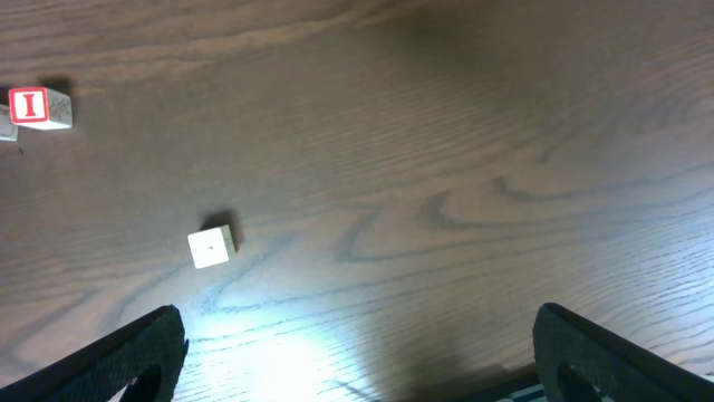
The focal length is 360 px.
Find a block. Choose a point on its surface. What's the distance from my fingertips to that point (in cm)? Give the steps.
Where the fingertips would meet: at (352, 332), depth ≈ 9.5 cm
Block: at (40, 106), depth ≈ 30.6 cm
Ahead = object depth − fingertip depth = 30.6 − 9.5 = 21.1 cm
Right of the fingertips ≈ -26.7 cm
Down from the fingertips ≈ -11.4 cm
Distance = √(ahead² + right² + down²) = √(21.1² + (-26.7)² + (-11.4)²) = 35.9 cm
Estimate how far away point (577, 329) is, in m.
0.076
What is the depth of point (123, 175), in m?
0.341
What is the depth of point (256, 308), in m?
0.352
